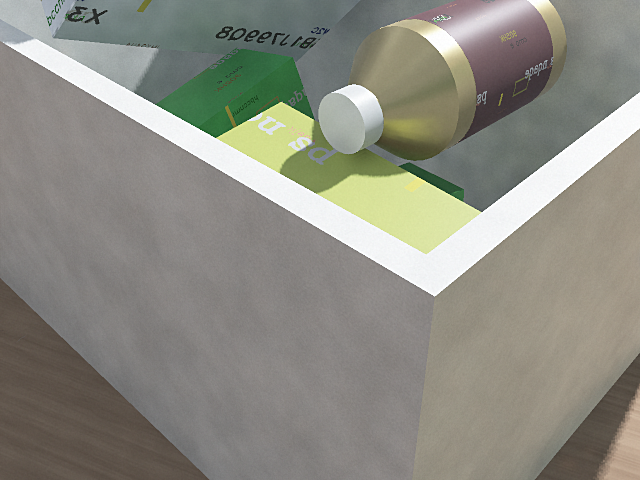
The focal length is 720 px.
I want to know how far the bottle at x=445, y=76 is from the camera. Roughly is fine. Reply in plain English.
About 337 mm.
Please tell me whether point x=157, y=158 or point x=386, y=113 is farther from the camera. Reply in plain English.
The farther one is point x=386, y=113.
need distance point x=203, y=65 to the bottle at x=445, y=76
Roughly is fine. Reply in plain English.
Roughly 317 mm in a straight line.
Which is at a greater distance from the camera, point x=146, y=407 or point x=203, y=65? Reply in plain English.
Point x=203, y=65 sits farther back.
